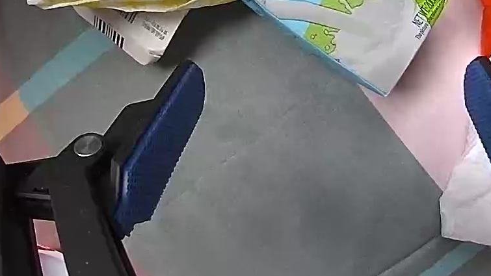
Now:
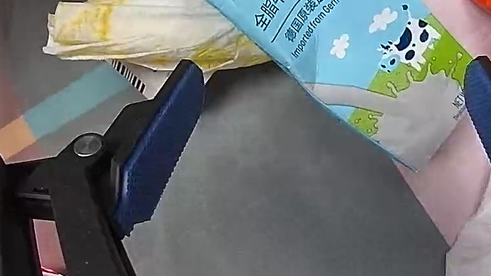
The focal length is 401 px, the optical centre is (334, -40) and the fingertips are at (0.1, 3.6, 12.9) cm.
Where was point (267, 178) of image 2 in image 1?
[243, 125]
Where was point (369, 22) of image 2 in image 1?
out of view
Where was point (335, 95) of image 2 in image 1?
[287, 10]
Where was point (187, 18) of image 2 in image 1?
out of view
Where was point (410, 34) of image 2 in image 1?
out of view
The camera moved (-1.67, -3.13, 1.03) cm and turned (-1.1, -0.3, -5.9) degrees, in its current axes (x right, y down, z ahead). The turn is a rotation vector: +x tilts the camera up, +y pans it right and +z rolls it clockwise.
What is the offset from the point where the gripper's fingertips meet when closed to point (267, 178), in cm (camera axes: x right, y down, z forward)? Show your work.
Same point in image 1: (243, 125)
Lens distortion: too large to triangulate
Depth ≈ 16.5 cm
Right of the camera ≈ -3.1 cm
Down from the camera ≈ 10.1 cm
Offset = (right, down, depth) - fingertips = (-3.1, 10.1, 16.5) - (0.1, 3.6, 12.9) = (-3.2, 6.5, 3.6) cm
Is that point where the fingertips would close? no
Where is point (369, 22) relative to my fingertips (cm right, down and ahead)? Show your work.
Same point in image 1: out of view, so can't triangulate
Depth ≈ 12.9 cm
Right of the camera = (x - centre x) * depth / focal length = (369 - 334) * 12.9 / 401 = 1.1 cm
Down from the camera = (y - centre y) * depth / focal length = (22 - (-40)) * 12.9 / 401 = 2.0 cm
Offset = (right, down, depth) - fingertips = (1.1, 2.0, 12.9) - (0.1, 3.6, 12.9) = (1.0, -1.6, 0.0) cm
Is that point where the fingertips would close? maybe
